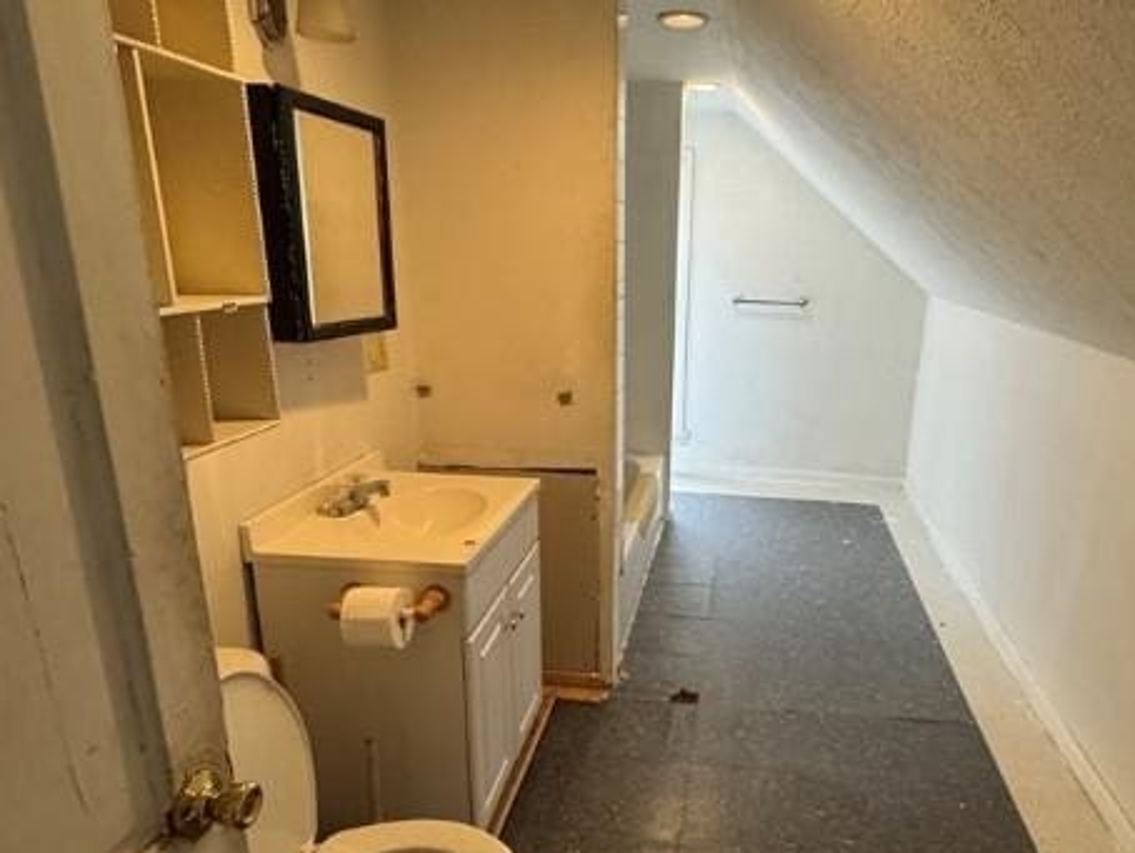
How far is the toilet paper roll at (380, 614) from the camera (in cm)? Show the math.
Endpoints: (338, 618), (414, 618)
Physical size ≈ 15.2 cm
Size in the image = 414 - 338 = 76 px
Focal length ≈ 780 px
Depth = focal length * physical size / size in the image = 780 * 15.2 / 76 = 156.0 cm
